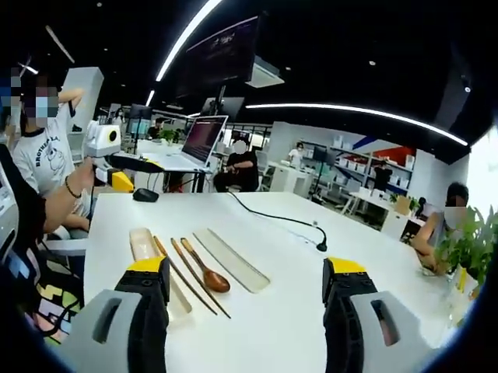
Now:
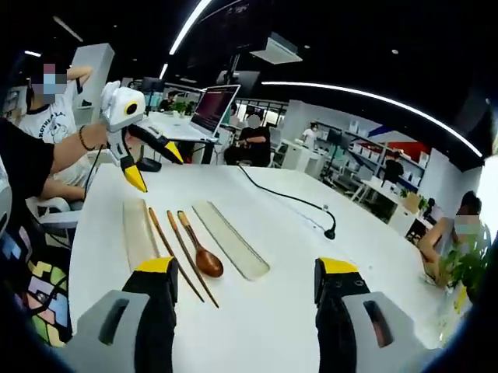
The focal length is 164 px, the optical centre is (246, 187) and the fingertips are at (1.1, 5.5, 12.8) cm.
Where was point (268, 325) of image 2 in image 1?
[275, 329]
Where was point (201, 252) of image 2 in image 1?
[208, 272]
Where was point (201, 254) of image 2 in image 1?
[208, 274]
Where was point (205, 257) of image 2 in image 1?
[212, 277]
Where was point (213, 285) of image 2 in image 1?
[222, 300]
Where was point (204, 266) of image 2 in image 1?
[212, 284]
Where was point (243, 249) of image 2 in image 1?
[244, 267]
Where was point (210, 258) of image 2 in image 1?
[217, 277]
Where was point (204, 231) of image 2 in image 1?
[207, 255]
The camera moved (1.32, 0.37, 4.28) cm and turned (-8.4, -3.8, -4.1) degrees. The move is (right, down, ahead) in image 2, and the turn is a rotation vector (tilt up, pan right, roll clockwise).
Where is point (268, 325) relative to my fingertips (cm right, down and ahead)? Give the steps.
Same point in image 1: (275, 329)
Lens distortion: too large to triangulate
Depth by eye ~ 16.8 cm
Right of the camera ~ 3.0 cm
Down from the camera ~ 19.4 cm
From the fingertips = (right, down, depth) - fingertips = (3.0, 19.4, 16.8) - (1.1, 5.5, 12.8) = (1.9, 13.9, 4.0) cm
Would closing now pinch that exact spot? no
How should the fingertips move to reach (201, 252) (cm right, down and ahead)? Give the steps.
Same point in image 1: (208, 272)
Lens distortion: too large to triangulate
Depth by eye ~ 25.7 cm
Right of the camera ~ -7.6 cm
Down from the camera ~ 11.1 cm
From the fingertips = (right, down, depth) - fingertips = (-7.6, 11.1, 25.7) - (1.1, 5.5, 12.8) = (-8.7, 5.6, 12.9) cm
Would closing now pinch that exact spot? no
